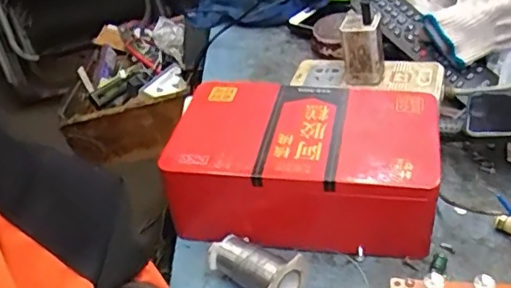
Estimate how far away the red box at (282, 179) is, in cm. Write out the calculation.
Opposite edges: (158, 160), (441, 178)
True size ≈ 22.6 cm
Size in the image = √((441 − 158)² + (178 − 160)²) = 284 px
Focal length ≈ 560 px
Depth = focal length × true size / size in the image = 560 × 22.6 / 284 = 44.6 cm
